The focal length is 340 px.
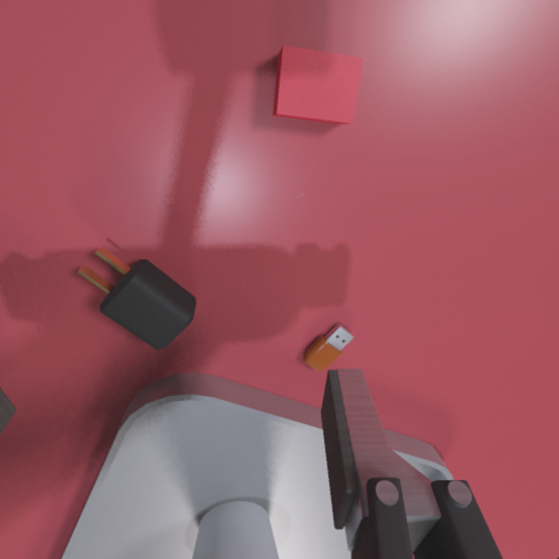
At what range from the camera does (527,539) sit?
32.9 cm

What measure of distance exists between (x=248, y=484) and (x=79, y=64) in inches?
10.35

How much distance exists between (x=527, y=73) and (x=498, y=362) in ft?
0.568

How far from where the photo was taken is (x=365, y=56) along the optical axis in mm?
148

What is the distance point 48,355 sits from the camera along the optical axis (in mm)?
185

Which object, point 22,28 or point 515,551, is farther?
point 515,551

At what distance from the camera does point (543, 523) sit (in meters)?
0.321

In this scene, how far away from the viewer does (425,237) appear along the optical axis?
0.186 meters

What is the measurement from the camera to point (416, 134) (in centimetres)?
16.4

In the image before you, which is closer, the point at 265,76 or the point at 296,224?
the point at 265,76

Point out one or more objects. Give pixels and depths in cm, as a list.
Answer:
- tray (216,470): 23.2 cm
- block (316,85): 13.6 cm
- plug (144,301): 15.2 cm

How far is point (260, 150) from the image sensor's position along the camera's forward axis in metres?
0.158

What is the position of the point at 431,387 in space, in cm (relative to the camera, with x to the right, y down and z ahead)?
(10.5, 7.4, 23.2)

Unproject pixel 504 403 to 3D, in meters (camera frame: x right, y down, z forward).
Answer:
(0.166, 0.091, 0.248)

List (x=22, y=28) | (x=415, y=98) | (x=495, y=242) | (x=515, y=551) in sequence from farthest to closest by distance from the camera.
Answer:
(x=515, y=551)
(x=495, y=242)
(x=415, y=98)
(x=22, y=28)

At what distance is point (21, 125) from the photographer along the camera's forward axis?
14.1 centimetres

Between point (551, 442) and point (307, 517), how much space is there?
207mm
